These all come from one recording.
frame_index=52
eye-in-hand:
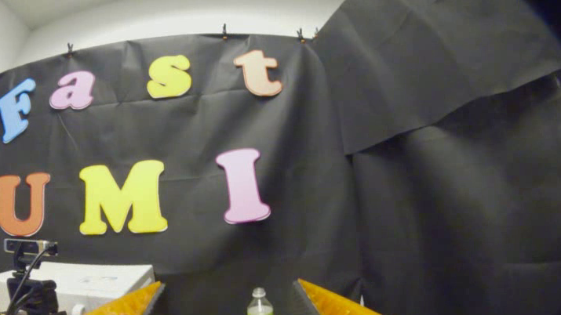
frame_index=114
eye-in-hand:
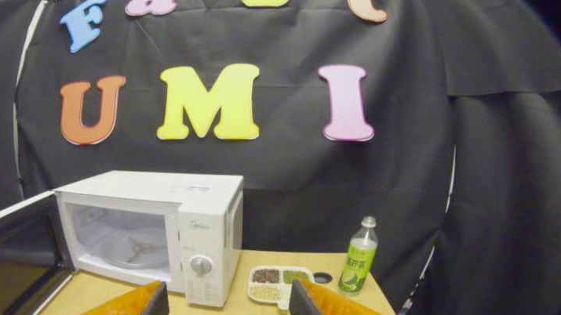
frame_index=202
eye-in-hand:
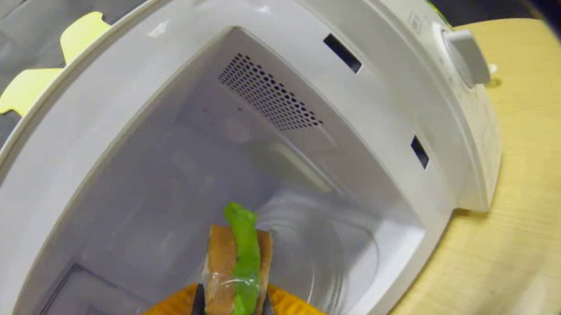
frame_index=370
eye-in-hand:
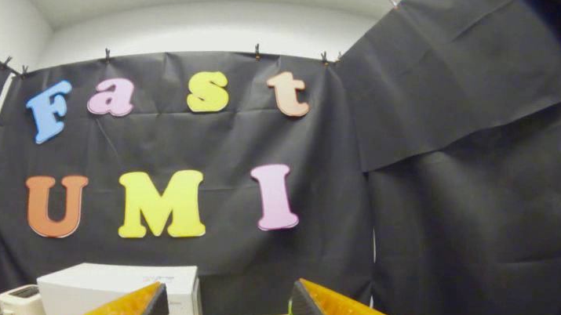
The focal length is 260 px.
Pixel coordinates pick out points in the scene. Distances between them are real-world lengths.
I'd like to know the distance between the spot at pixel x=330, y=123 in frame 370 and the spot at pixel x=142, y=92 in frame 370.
0.902 m
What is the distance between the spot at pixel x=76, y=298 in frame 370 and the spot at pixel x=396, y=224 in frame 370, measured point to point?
1.093 m
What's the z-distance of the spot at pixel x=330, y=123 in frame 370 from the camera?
1.205 m
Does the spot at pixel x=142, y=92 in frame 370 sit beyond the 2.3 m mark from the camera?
no
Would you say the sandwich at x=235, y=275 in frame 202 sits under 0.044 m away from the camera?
no
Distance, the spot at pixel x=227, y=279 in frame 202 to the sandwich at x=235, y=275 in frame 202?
0.004 m
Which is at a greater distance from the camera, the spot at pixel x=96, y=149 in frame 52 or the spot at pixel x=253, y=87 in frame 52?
the spot at pixel x=253, y=87 in frame 52
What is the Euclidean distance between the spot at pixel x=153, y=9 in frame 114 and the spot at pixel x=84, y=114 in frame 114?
0.541 m
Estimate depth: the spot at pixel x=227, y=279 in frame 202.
0.102 m
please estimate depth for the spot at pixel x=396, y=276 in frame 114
0.840 m
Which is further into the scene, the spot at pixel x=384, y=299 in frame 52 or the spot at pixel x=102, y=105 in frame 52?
the spot at pixel x=102, y=105 in frame 52
